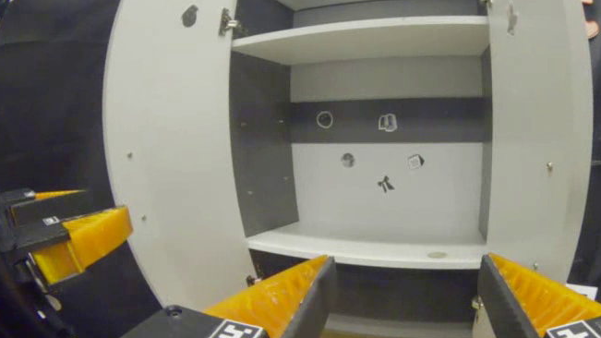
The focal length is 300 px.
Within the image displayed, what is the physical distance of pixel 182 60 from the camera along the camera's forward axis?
42.2 cm

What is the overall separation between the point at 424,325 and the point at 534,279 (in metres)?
0.584

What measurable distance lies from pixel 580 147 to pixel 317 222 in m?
0.805

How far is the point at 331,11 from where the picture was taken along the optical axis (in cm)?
67.4

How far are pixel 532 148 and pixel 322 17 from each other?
26.88 inches

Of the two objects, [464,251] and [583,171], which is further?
[464,251]

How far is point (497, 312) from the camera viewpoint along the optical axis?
0.094 meters

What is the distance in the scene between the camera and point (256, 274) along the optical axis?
24.81 inches

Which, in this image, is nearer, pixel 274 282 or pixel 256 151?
pixel 274 282

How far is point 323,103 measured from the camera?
798 millimetres

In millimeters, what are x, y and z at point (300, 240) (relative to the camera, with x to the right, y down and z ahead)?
(-7, 177, 643)

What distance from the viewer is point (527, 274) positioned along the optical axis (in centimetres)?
9.7

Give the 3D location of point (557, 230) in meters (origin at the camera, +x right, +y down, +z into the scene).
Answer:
(0.147, 0.048, 0.125)

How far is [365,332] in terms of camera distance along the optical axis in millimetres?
578

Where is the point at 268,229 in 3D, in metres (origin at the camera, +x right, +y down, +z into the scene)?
(-0.087, 0.167, 0.725)

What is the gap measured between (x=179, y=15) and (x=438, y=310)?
2.700 ft

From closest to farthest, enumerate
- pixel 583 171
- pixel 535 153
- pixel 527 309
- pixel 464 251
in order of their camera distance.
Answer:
1. pixel 527 309
2. pixel 583 171
3. pixel 535 153
4. pixel 464 251

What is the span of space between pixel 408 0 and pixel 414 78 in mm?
233

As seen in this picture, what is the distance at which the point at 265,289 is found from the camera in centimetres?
12.3

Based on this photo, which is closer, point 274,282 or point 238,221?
point 274,282

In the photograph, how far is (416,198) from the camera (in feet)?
2.424

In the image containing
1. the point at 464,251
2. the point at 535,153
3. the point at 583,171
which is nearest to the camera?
the point at 583,171

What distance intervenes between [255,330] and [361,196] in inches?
29.50
